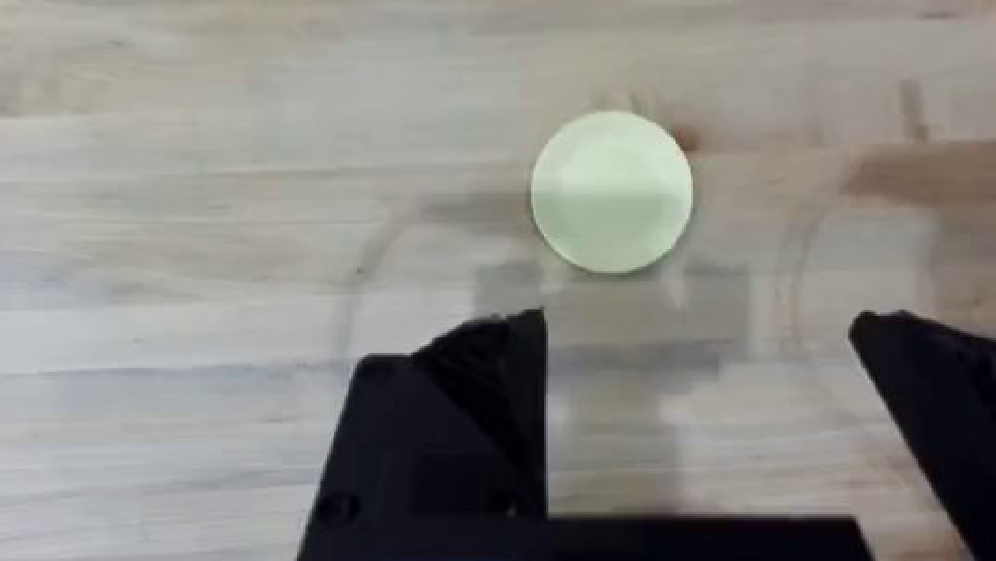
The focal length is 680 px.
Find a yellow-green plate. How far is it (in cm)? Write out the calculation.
Pixel: (611, 178)
Edges: (531, 192), (692, 192)
Span in the image = 692 − 531 = 161 px
True span ≈ 11.5 cm
Depth = focal length × true span ÷ span in the image = 680 × 11.5 ÷ 161 = 48.6 cm
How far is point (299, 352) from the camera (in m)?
0.49
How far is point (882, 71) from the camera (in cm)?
49.0
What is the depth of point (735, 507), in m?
0.50
